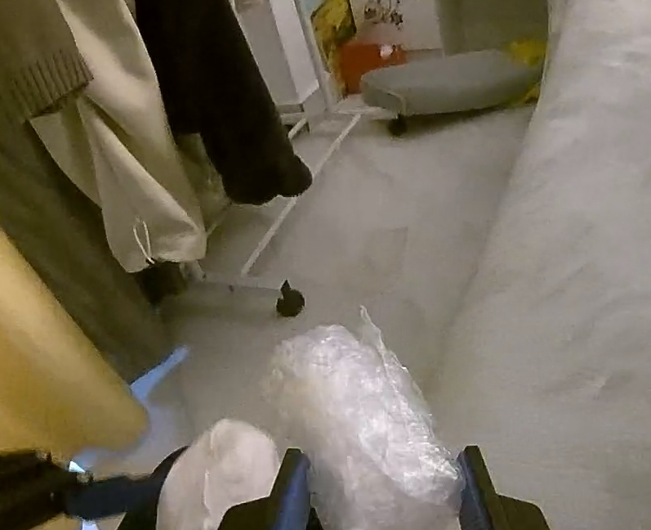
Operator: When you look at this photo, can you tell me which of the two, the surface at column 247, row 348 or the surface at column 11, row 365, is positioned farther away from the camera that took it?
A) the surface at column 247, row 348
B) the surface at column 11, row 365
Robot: A)
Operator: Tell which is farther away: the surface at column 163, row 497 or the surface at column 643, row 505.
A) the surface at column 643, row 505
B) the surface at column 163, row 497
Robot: B)
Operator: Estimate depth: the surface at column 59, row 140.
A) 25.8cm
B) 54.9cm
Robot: B)
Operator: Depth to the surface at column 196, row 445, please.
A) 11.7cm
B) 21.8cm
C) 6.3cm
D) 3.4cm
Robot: B)
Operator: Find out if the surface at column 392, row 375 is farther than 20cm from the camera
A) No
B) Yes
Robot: A)
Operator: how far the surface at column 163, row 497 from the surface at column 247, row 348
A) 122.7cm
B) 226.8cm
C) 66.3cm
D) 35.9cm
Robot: C)
